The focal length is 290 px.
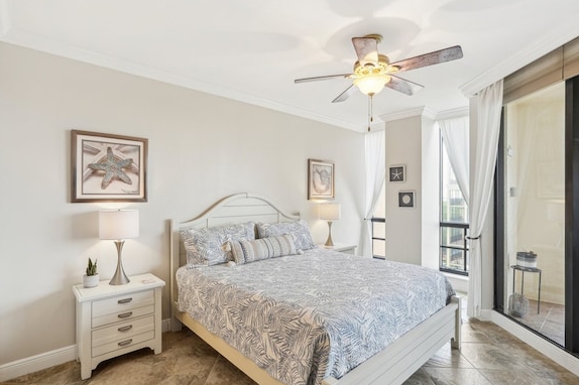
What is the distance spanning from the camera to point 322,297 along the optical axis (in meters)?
1.95

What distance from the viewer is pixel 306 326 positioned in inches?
64.5

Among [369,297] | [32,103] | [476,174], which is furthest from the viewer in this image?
[476,174]

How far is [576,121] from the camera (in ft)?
8.22

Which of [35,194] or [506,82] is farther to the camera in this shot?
[506,82]

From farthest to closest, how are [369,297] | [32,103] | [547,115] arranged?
1. [547,115]
2. [32,103]
3. [369,297]

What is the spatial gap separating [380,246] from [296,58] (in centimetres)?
406

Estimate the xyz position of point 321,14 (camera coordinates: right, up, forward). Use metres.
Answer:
(0.23, 1.28, 2.15)

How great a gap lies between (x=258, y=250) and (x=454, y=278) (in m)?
3.32

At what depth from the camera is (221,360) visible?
250 cm

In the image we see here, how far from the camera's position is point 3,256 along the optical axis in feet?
7.10

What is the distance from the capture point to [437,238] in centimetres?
485

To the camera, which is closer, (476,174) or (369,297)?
(369,297)

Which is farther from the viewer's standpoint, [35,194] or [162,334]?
[162,334]

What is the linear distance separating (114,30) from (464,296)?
17.0 feet

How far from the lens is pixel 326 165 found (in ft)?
16.1

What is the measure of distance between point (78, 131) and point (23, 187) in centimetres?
63

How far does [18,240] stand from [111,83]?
159cm

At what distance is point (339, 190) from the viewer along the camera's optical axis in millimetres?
5194

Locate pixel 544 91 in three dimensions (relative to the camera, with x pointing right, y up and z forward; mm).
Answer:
(2423, 963, 2897)

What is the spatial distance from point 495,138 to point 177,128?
3.53 meters

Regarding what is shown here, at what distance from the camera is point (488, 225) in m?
3.49

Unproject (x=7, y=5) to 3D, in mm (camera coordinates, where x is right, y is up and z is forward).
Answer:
(-1958, 1297, 1975)
